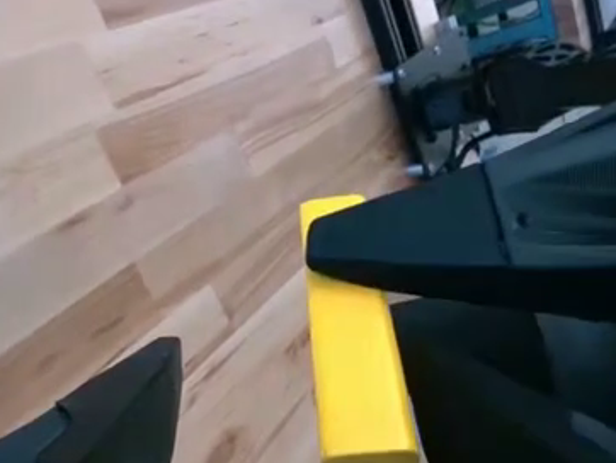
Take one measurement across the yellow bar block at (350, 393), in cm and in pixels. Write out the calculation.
True size ≈ 1.4 cm
Opposite edges: (315, 397), (403, 388)
Size in pixels = √((403 − 315)² + (397 − 388)²) = 88 px
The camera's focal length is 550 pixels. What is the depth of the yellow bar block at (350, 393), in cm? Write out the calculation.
Distance from the camera = focal length × true size ÷ size in pixels = 550 × 1.4 ÷ 88 = 8.8 cm
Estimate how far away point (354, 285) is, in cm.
10.9
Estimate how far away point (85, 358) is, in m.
0.33
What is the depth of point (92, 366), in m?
0.33
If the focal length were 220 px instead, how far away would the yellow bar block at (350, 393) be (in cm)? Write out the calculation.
Distance from the camera = focal length × true size ÷ size in pixels = 220 × 1.4 ÷ 88 = 3.5 cm
